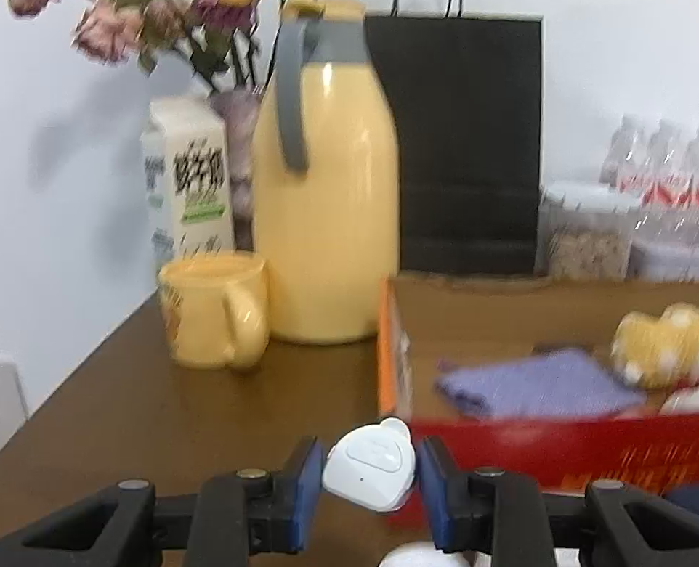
Which is farther away in this picture, point 312,147 or point 443,469?
a: point 312,147
b: point 443,469
-> a
Which is farther away in this picture, point 433,459 or point 600,242?
a: point 433,459
b: point 600,242
-> b
Which is farther away in this picture, point 141,282 or point 7,551?
a: point 7,551
b: point 141,282
-> b
Find the distance between point 378,480 and the camera.
a: 13 cm
b: 5 cm
c: 8 cm
d: 3 cm
-> a
